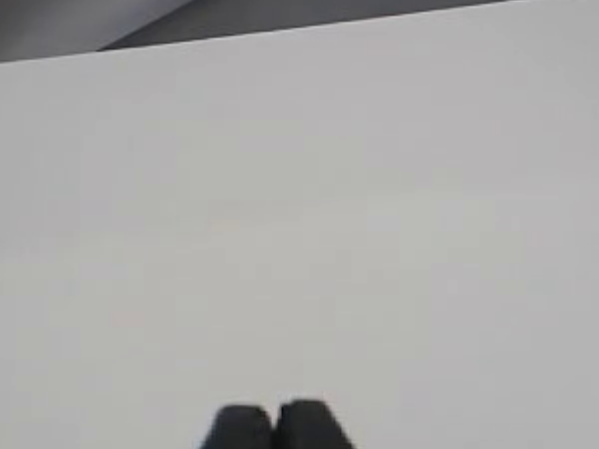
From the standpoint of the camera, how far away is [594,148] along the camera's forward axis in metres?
0.50

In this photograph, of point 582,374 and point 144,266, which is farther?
point 144,266

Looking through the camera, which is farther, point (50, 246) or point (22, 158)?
point (22, 158)

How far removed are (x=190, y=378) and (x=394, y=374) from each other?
80 millimetres

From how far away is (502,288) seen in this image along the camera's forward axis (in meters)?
0.42

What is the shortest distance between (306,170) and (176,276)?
0.10m

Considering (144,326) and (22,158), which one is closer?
(144,326)

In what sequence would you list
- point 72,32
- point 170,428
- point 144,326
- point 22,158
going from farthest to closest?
point 72,32 → point 22,158 → point 144,326 → point 170,428

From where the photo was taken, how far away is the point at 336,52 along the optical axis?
0.63 m

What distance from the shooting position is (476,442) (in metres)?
0.35

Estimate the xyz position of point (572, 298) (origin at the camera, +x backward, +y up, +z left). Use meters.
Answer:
(-0.408, -0.031, -0.112)

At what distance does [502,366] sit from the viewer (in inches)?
14.87

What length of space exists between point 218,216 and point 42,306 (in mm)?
98

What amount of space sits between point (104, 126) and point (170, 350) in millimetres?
212

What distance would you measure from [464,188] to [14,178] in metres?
0.24

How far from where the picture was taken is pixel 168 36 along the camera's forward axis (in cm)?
93.7

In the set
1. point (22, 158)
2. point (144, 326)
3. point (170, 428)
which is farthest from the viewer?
point (22, 158)

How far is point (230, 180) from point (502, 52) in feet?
0.67

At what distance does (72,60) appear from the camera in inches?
25.72

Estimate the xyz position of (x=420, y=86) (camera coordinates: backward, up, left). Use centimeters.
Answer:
(-58.0, 8.1, -7.1)

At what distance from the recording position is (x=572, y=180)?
481 mm

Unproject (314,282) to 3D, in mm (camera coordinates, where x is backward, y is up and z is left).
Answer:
(-431, -25, -7)

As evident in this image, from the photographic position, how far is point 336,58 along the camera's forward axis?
0.62m
